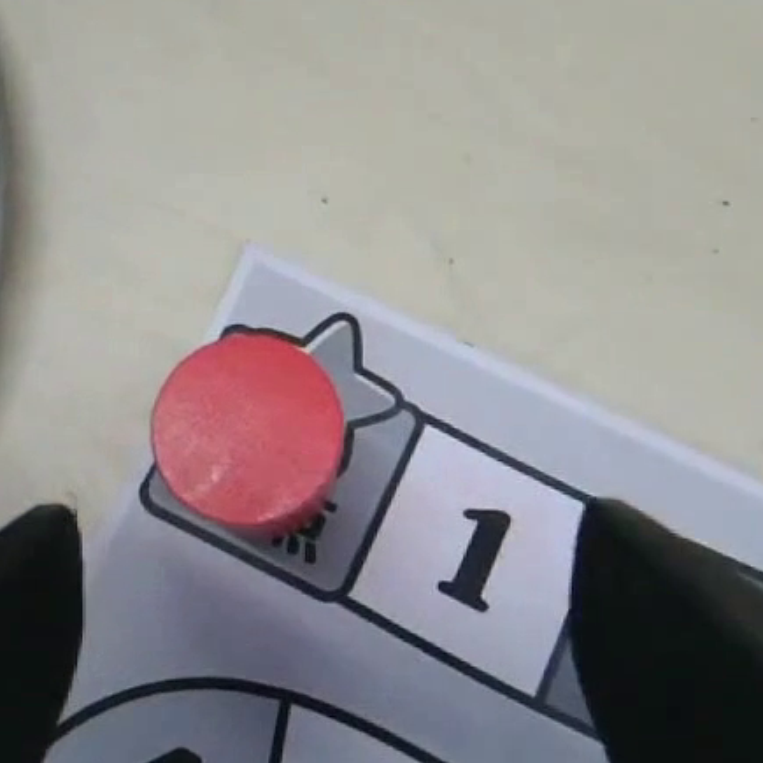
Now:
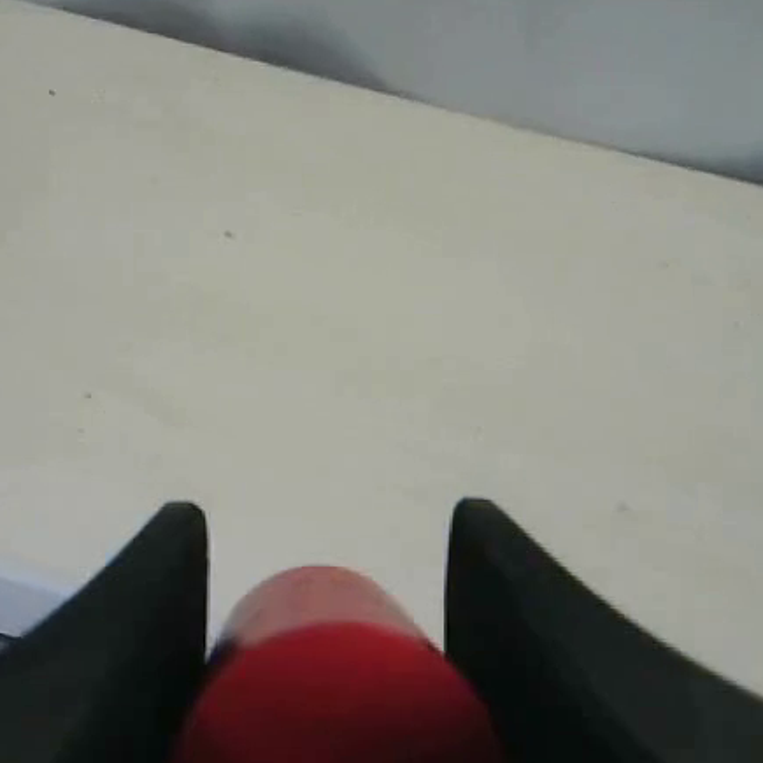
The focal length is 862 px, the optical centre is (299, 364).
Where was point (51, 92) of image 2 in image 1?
out of view
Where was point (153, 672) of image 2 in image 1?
on the gripper
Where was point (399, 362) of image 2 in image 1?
out of view
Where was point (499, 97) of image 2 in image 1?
out of view
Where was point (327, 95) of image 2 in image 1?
out of view
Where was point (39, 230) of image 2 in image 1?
out of view
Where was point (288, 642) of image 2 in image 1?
moved
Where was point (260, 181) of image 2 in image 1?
out of view
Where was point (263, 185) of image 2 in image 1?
out of view
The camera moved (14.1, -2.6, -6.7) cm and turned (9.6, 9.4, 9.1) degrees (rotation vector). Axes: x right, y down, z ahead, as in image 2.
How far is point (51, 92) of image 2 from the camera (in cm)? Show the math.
Same point in image 1: out of view, so can't triangulate
Depth by eye ≈ 36.6 cm
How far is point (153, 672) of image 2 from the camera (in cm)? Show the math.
Same point in image 1: it moves with the camera, so can't triangulate
Depth by eye ≈ 8.7 cm
